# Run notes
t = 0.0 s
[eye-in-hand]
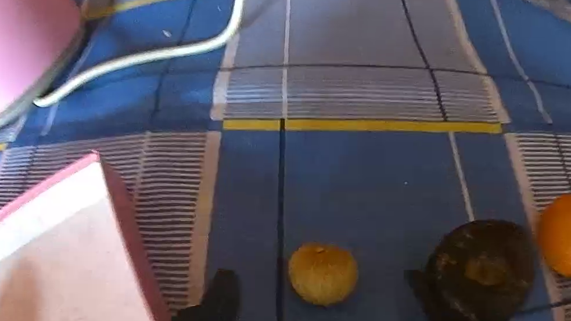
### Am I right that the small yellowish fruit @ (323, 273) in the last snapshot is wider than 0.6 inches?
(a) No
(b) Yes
b

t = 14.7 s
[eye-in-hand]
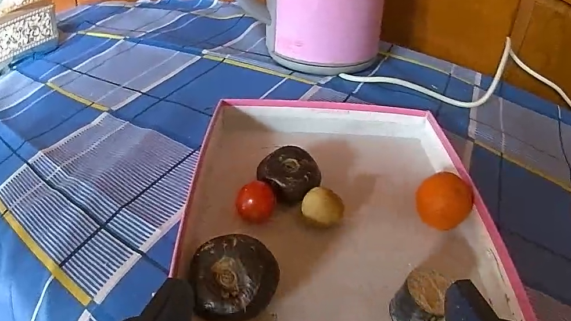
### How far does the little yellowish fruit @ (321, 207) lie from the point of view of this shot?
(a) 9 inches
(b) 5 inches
a

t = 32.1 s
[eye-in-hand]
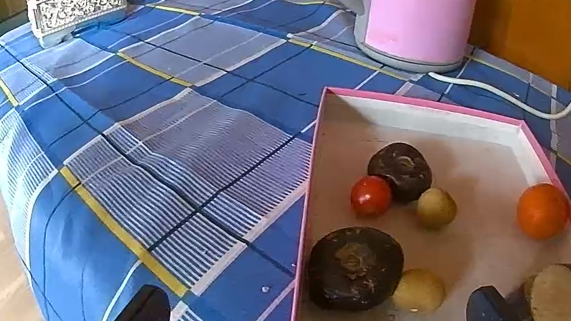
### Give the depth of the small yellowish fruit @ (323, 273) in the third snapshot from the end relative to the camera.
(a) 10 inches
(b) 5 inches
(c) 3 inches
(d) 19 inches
b

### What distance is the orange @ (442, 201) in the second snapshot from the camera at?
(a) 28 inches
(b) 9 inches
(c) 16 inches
b

